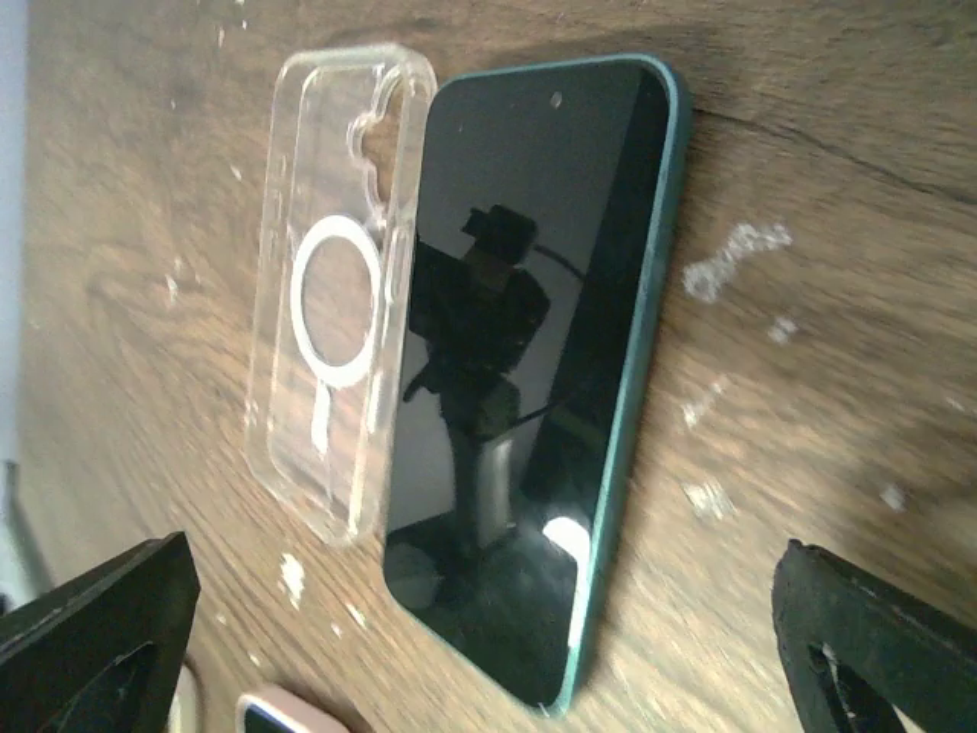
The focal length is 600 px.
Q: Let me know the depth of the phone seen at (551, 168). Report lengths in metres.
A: 0.13 metres
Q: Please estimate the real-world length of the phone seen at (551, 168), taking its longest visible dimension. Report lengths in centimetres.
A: 14 centimetres
